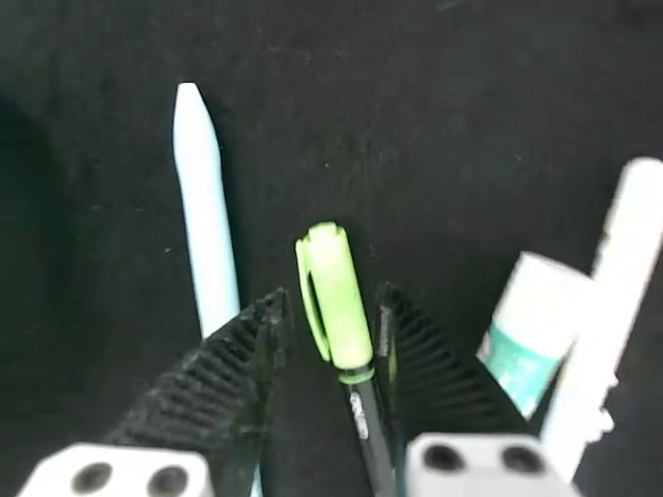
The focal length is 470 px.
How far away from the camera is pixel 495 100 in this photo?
13.3 centimetres

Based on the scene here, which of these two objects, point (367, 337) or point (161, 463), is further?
point (367, 337)

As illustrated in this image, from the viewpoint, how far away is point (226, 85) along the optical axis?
130 mm

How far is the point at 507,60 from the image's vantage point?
0.428 ft

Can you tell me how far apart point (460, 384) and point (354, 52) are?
0.089 m

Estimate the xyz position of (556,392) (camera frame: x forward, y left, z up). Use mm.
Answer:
(158, -77, -50)

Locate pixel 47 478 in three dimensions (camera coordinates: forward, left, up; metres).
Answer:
(0.072, 0.043, -0.036)

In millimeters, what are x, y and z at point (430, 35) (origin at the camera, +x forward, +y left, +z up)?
(128, -28, 56)

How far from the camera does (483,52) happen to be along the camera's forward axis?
0.426 ft

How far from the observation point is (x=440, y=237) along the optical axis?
0.144m

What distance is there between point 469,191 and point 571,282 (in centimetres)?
3.8

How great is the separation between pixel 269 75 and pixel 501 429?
4.05 inches

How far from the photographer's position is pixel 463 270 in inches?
5.80

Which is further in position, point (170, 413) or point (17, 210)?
point (17, 210)

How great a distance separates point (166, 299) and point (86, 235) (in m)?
0.030

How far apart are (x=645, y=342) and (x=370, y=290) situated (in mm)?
94

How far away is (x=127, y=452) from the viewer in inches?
3.05

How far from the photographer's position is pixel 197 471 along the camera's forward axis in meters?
0.074

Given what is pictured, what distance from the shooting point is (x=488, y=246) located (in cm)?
14.5

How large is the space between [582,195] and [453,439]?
0.315ft

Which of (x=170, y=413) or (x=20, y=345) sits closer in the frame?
(x=170, y=413)
